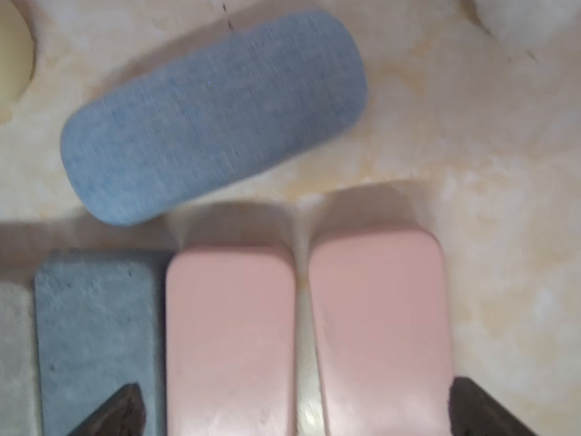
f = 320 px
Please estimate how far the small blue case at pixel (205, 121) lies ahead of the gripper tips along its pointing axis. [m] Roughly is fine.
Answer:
0.10
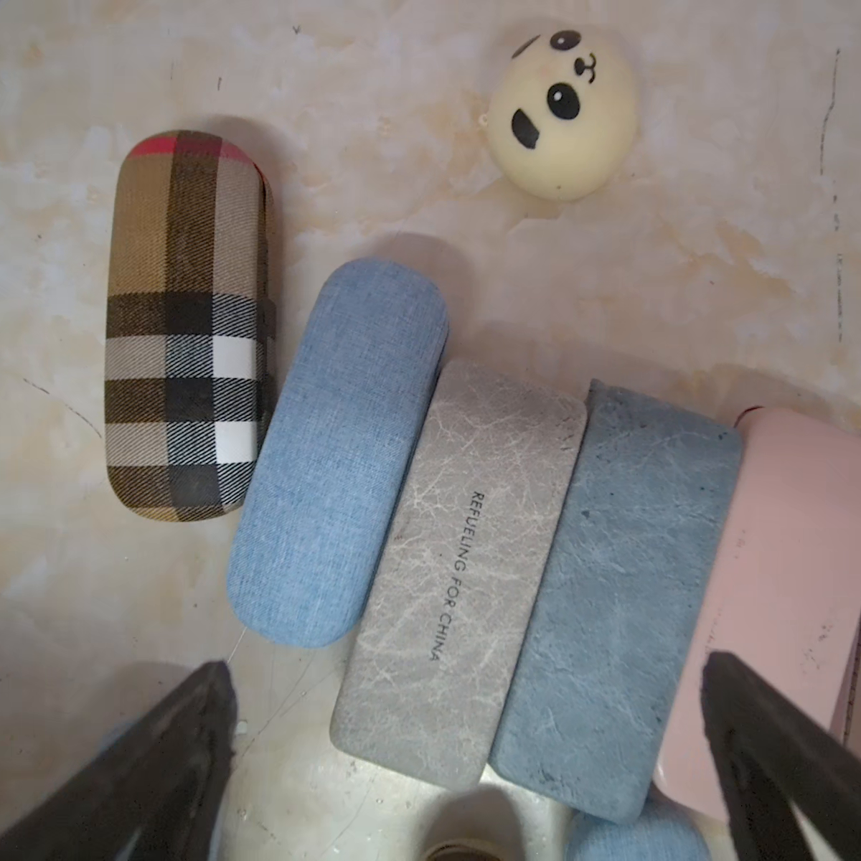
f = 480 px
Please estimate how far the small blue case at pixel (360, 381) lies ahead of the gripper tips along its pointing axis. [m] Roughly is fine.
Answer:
0.13
